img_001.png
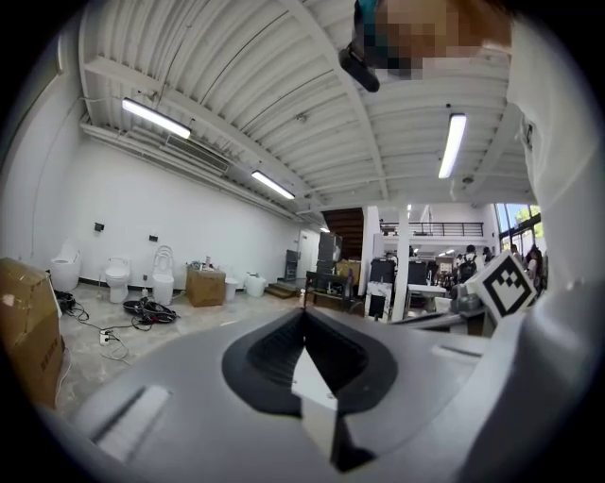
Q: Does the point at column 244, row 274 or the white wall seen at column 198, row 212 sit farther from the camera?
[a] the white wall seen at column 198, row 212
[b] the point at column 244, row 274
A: b
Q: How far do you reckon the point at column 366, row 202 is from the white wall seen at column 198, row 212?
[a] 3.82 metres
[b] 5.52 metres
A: a
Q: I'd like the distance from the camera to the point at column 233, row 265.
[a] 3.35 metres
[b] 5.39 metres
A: a
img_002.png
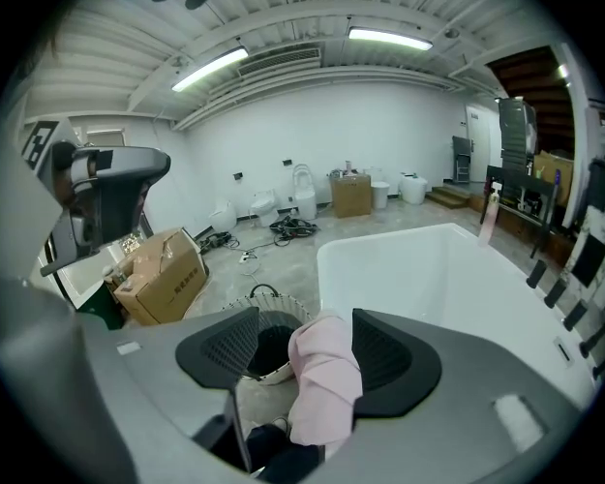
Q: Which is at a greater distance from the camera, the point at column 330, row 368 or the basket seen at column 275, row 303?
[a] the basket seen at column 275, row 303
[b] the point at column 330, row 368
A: a
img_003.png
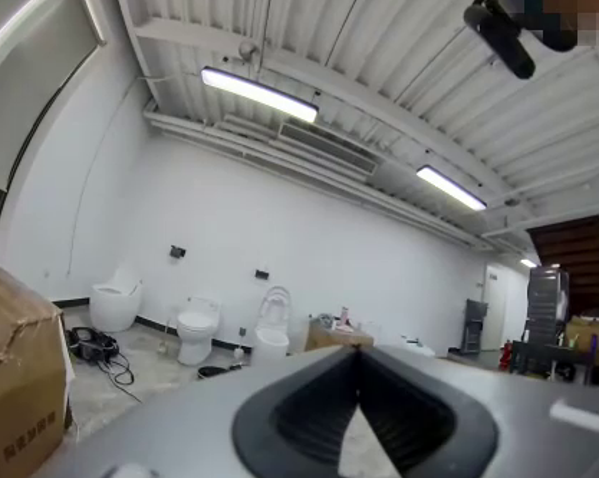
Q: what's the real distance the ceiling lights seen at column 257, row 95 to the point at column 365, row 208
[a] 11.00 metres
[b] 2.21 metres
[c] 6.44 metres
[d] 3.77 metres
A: b
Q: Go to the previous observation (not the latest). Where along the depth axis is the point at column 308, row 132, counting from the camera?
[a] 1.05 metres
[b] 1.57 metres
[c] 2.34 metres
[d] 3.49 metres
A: c
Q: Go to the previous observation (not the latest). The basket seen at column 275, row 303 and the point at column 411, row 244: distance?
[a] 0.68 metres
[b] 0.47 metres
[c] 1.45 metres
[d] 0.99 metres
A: a
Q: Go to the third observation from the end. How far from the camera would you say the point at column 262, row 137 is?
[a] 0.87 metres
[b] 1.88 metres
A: b
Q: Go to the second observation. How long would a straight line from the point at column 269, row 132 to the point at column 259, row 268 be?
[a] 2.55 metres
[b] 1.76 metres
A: a
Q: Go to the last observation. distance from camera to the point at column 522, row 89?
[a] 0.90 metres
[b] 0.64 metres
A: a
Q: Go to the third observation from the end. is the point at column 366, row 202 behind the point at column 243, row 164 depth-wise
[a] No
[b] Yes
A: b
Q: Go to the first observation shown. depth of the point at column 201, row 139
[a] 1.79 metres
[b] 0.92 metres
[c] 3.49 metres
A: a
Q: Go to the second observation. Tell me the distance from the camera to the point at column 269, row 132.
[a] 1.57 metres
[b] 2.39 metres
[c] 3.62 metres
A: b
